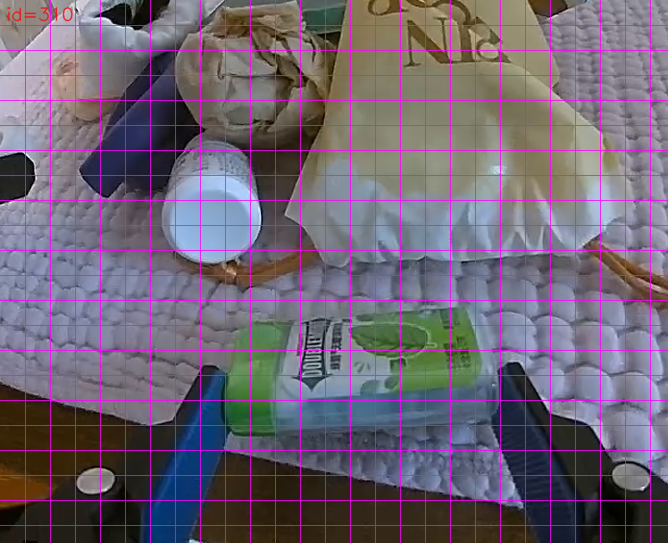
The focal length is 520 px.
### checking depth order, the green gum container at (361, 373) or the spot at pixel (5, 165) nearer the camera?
the green gum container at (361, 373)

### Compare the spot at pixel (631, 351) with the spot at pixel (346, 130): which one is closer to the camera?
the spot at pixel (631, 351)

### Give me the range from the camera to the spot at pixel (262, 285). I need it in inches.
around 6.7 inches

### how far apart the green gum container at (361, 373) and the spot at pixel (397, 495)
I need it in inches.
around 1.6 inches

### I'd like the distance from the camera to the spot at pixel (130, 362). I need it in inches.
around 6.4 inches

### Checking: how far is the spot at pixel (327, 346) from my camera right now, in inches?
around 4.7 inches

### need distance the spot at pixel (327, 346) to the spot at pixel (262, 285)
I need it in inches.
around 2.2 inches

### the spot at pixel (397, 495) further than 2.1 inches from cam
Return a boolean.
true

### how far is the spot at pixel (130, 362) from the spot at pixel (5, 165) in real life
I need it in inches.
around 3.9 inches

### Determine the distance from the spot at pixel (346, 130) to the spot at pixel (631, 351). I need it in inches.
around 4.1 inches

